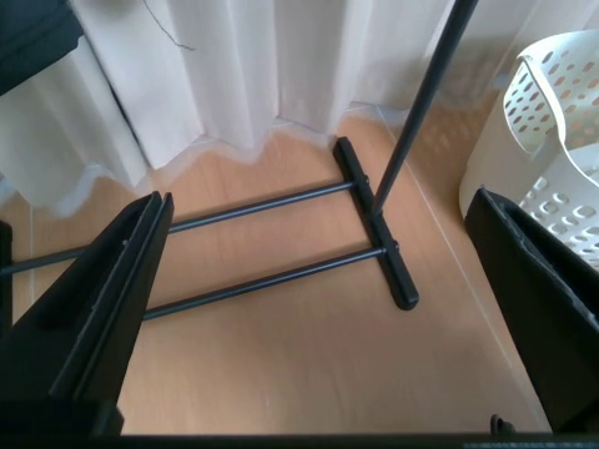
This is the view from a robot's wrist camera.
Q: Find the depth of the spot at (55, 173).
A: It's roughly 835 millimeters from the lens.
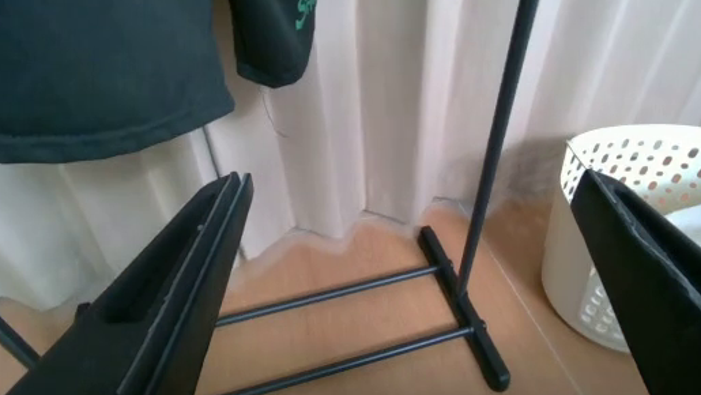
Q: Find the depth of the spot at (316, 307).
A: It's roughly 1008 millimeters from the lens.
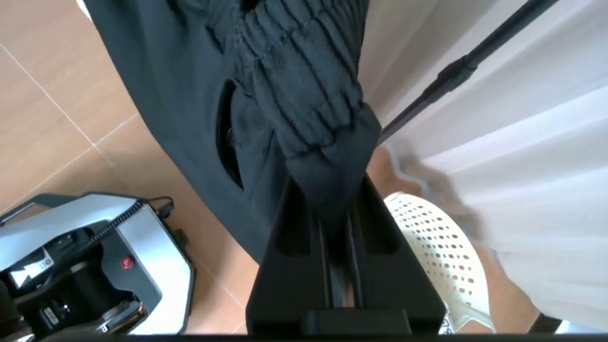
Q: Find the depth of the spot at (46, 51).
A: It's roughly 1190 millimeters from the lens.
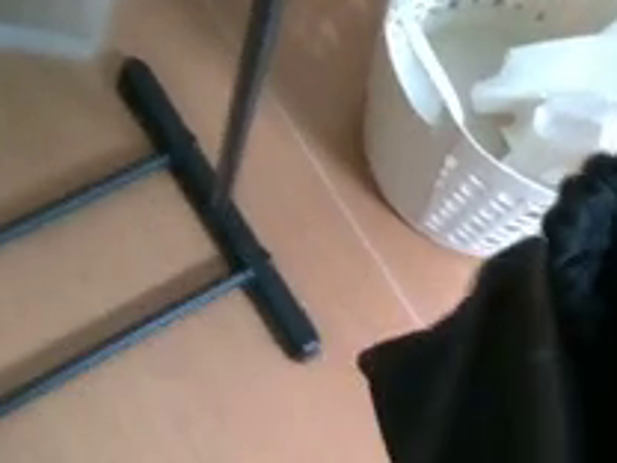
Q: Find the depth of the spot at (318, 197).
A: It's roughly 1296 millimeters from the lens.
